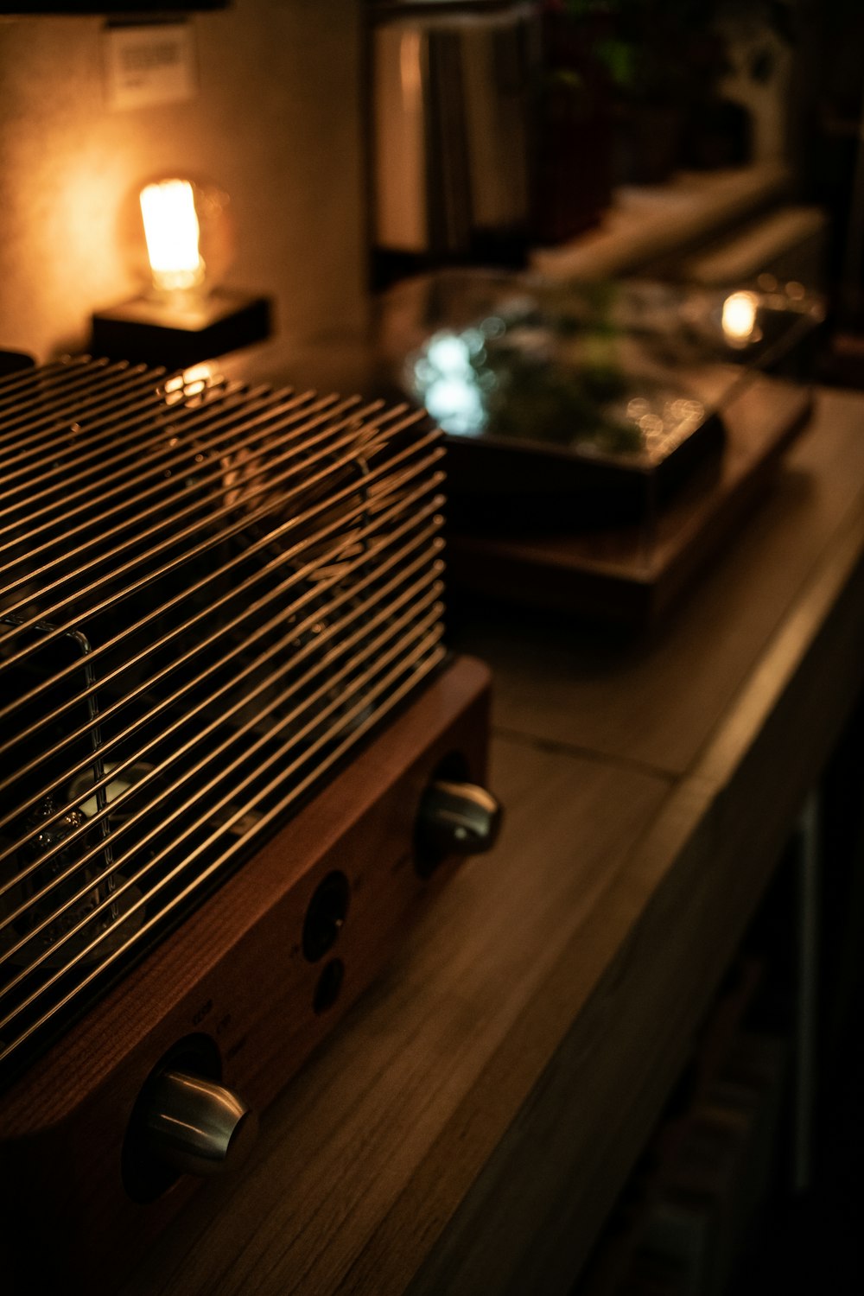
How long is the dark lamp base at [181, 328]?
=> approximately 0.5 ft
Could you estimate how far the dark lamp base at [181, 328] is from the camera?
=> approximately 5.0 ft
